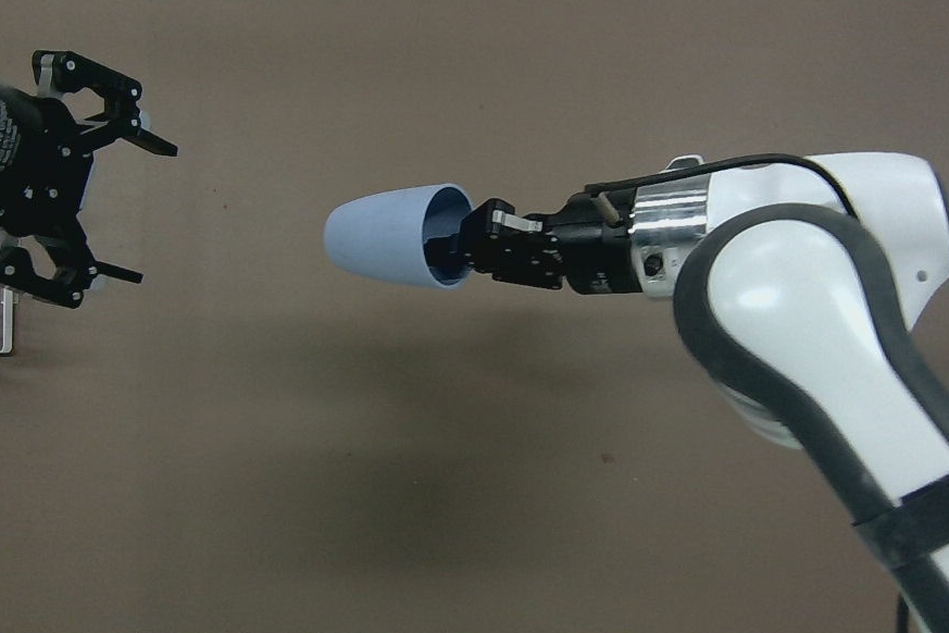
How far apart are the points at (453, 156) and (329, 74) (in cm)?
17.7
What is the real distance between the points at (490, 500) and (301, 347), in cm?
27.6
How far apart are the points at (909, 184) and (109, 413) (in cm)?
80.3
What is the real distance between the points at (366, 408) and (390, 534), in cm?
14.3
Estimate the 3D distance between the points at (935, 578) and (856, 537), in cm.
61.4
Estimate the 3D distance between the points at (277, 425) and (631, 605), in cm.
44.2
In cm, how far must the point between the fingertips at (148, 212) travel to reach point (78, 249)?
6.9
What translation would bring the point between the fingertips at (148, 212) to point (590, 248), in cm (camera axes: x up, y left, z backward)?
-2.6, -30.7, 1.7
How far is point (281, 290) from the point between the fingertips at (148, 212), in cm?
33.8
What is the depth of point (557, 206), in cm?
85.9
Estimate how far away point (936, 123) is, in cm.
87.7
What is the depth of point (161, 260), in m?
0.849
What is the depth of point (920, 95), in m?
0.876
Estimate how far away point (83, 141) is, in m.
0.443
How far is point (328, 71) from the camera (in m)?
0.877
